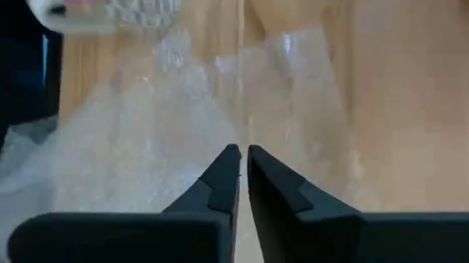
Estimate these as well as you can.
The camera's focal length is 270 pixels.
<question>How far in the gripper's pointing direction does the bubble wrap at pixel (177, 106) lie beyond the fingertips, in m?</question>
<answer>0.111 m</answer>
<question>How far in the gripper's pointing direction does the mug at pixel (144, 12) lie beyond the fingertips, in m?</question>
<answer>0.141 m</answer>
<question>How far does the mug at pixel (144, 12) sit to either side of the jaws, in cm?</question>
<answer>7.7 cm to the left</answer>
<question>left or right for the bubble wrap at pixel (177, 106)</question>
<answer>Left</answer>
